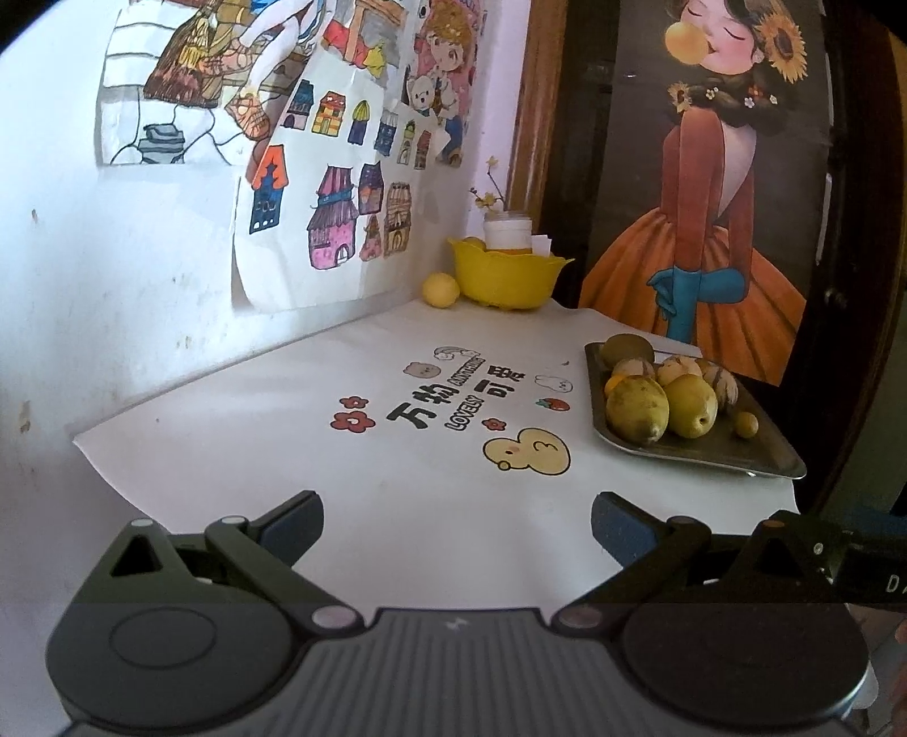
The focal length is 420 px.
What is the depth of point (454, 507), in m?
0.223
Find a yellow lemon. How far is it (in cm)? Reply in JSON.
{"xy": [441, 289], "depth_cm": 61.6}
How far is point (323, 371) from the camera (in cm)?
35.7
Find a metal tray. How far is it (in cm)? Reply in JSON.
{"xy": [764, 447], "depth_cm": 31.8}
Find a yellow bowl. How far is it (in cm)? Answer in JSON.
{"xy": [504, 280], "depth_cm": 63.8}
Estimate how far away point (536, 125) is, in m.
0.679
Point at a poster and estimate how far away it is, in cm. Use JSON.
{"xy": [708, 226], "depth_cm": 80.8}
